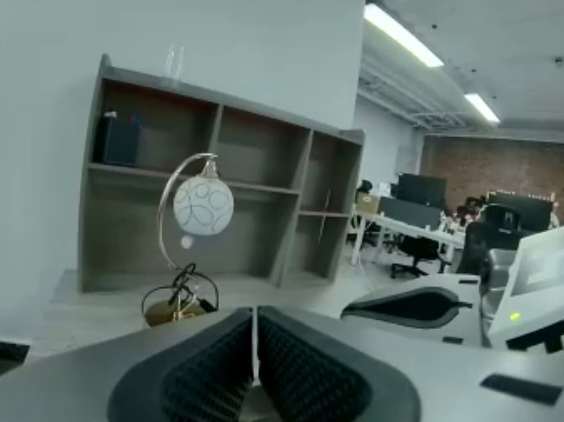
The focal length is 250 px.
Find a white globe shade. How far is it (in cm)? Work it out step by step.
Position in the image: (201, 202)
Opposite edges: (203, 175), (203, 236)
Size in pixels = 236 - 175 = 61 px
Actual size ≈ 12.4 cm
Distance from the camera = focal length * actual size / size in pixels = 250 * 12.4 / 61 = 50.8 cm
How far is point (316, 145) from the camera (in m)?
0.96
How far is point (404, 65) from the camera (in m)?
3.00
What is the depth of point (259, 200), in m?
0.89
